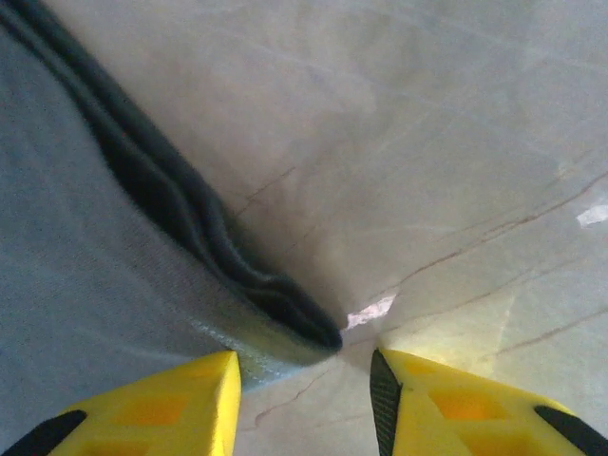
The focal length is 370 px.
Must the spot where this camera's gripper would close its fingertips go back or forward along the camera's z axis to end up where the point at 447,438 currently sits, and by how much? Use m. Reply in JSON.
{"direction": "back", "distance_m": 0.038}

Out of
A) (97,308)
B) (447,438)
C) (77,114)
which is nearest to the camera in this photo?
(447,438)

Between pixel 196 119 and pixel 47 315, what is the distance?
8.3cm

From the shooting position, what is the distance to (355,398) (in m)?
0.101

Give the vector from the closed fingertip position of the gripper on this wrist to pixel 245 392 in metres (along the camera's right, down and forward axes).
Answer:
(-0.017, 0.013, 0.016)

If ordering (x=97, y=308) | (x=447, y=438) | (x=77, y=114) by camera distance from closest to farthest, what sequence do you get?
(x=447, y=438)
(x=77, y=114)
(x=97, y=308)

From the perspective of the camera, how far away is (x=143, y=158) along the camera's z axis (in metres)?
0.079

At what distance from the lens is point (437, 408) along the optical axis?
2.54 inches

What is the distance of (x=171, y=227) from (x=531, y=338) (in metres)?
0.081

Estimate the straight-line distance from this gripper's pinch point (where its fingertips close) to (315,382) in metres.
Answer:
0.012

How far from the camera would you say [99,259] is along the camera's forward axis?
9.4 cm

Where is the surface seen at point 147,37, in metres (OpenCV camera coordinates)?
(-0.028, -0.036, 0.069)

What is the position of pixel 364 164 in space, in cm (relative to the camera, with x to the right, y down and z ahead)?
(1.2, -1.2, 6.9)

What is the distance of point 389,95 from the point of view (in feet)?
0.205

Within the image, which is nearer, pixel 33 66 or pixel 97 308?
pixel 33 66

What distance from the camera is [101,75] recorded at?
75 mm

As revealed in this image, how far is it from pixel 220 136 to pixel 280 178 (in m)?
0.015

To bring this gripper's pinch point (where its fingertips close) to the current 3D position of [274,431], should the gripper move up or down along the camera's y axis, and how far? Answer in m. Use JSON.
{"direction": "down", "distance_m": 0.030}

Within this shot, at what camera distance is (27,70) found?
2.95 inches

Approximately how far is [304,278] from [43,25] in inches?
2.88

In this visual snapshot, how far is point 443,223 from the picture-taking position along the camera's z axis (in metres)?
0.070

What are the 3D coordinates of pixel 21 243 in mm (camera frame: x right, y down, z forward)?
(-75, 4, 100)

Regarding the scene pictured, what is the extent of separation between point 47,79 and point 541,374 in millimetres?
121

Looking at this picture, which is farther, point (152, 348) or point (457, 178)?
point (152, 348)

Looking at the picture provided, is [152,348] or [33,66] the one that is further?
[152,348]

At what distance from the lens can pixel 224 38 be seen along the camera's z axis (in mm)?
66

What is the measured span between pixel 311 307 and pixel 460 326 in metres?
0.033
